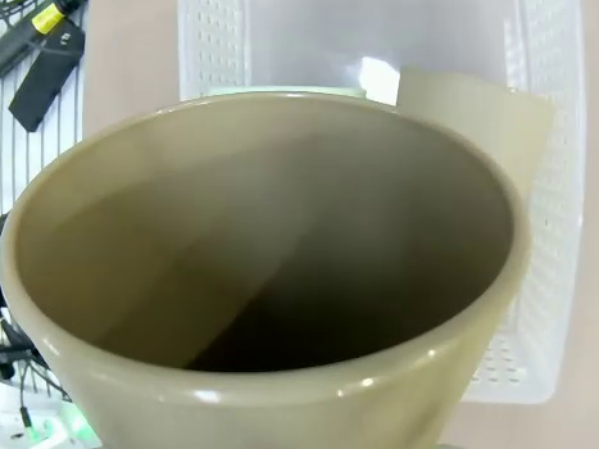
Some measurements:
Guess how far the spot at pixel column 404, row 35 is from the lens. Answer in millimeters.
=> 297 millimeters
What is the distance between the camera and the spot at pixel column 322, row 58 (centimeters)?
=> 31.2 centimeters
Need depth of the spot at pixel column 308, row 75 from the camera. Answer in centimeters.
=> 31.5 centimeters
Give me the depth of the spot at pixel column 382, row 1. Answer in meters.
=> 0.298 meters
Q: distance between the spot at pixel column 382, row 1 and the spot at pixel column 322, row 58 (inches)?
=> 2.3 inches
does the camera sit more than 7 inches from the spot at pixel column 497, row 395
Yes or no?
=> yes
